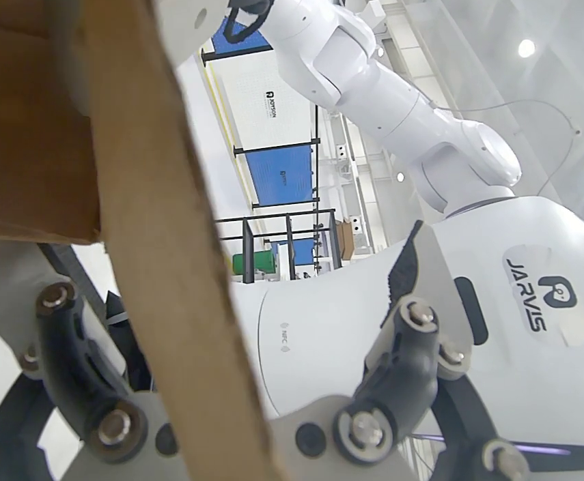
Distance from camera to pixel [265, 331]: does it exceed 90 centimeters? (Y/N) N
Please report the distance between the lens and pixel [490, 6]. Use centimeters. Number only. 415.3
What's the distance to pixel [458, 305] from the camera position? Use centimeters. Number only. 9.7
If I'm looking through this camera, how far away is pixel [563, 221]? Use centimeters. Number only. 39.6
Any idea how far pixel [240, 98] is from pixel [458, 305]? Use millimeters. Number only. 3690
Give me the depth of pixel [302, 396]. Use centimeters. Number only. 44.7
